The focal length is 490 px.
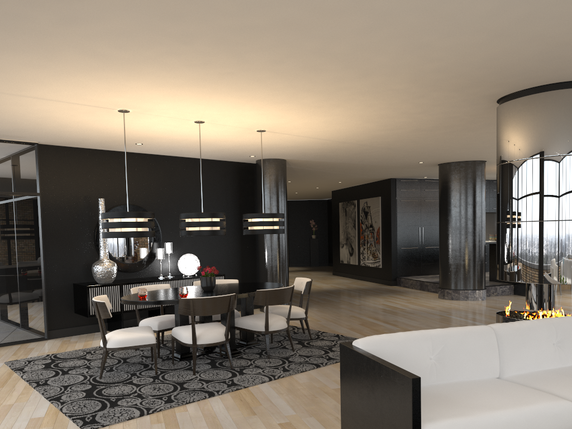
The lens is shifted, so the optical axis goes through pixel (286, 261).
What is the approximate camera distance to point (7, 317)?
261 inches

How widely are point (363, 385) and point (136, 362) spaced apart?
11.6 ft

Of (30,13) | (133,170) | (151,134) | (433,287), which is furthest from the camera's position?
(433,287)

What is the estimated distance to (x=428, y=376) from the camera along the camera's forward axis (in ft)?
9.81

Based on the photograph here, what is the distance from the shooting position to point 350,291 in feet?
38.4

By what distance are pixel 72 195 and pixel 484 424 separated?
6.46m

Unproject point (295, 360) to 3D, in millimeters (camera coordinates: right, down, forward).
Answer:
(102, 1096, 5468)

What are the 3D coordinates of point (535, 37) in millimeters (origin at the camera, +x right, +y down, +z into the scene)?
(1718, -1544, 3390)

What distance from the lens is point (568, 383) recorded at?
2.91 m

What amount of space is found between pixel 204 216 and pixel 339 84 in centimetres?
209

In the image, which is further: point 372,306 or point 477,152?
point 372,306

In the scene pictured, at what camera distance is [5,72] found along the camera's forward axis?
12.7ft

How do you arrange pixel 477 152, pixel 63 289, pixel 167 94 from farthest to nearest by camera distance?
pixel 477 152 → pixel 63 289 → pixel 167 94

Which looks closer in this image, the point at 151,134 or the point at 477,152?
the point at 151,134

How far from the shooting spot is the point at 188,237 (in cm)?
837

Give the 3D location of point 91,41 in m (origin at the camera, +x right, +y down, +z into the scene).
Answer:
(-1.29, -1.47, 3.28)

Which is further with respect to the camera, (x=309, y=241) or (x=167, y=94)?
(x=309, y=241)

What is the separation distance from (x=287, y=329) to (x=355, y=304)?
3972 millimetres

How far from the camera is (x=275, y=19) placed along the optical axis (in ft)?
9.90

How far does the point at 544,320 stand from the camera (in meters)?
3.37

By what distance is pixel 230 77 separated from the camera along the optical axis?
4.11m

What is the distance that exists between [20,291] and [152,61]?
4427 mm

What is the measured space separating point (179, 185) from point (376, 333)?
4.03 metres
